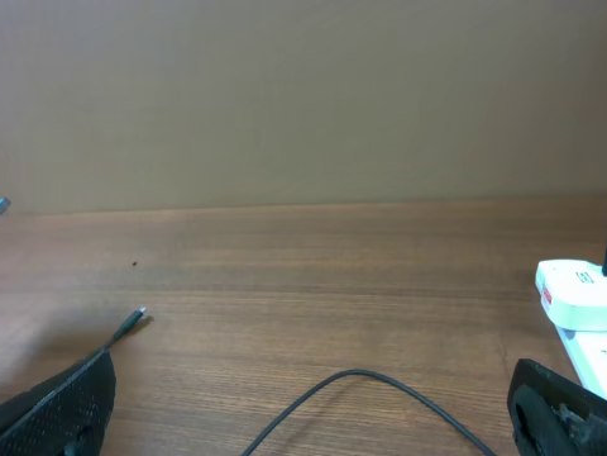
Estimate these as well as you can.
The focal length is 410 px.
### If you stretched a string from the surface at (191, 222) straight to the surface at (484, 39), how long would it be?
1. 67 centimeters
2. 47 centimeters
2.

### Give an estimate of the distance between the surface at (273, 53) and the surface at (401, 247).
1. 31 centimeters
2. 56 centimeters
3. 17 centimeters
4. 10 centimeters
1.

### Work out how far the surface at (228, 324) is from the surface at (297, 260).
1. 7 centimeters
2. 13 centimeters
2.

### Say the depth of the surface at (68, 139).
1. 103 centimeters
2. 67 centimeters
2.

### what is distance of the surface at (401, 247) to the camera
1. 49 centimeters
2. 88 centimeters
1.

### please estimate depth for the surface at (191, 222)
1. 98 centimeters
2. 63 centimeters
2.

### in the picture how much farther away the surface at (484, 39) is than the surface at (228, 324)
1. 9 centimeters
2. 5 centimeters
1.

